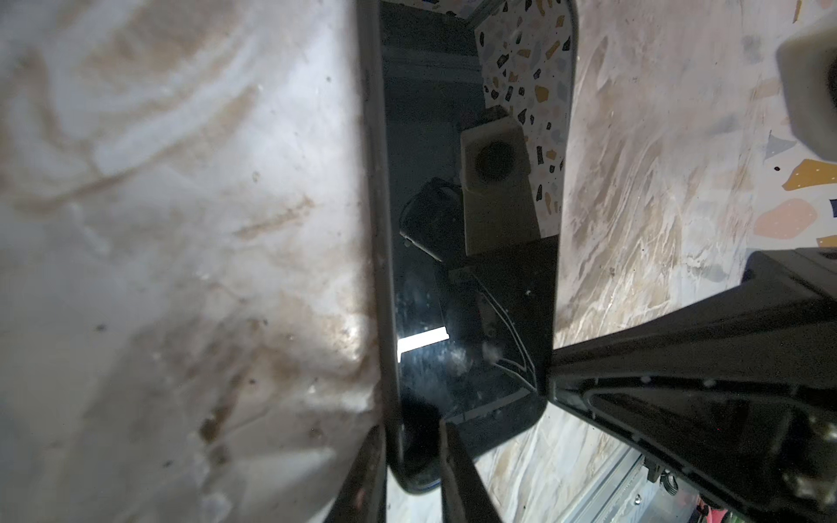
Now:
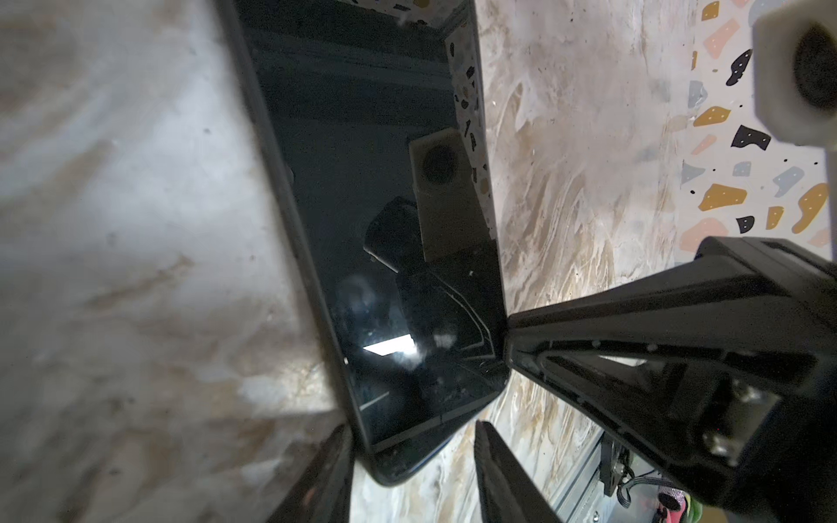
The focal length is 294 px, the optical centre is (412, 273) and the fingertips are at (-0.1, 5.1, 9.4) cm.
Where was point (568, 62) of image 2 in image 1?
[657, 13]
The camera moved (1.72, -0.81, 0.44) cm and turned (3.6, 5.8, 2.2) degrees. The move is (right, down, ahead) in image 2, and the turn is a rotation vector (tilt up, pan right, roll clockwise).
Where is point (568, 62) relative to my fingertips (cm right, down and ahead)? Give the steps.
Match in image 1: (657, 13)
Lens distortion: small
Without the rotation = (657, 13) rotated by (-3.6, -5.8, -2.2) degrees = (592, 53)
Parallax in x = 592 - 568 = 24 px
Pixels from centre = 592 - 412 = 180 px
Depth = (focal length * move right - pixels from centre * move ahead) / parallax = (294 * 1.72 - 180 * 0.44) / 24 = (505.68 - 79.2) / 24 = 426.48 / 24 = 17.8 cm
Right of the camera: about 9.4 cm
Down from the camera: about -11.9 cm
Offset = (right, down, depth) - fingertips = (9.4, -11.9, 17.8) - (-0.1, 5.1, 9.4) = (9.5, -17.0, 8.4) cm
Would closing now pinch that exact spot? no
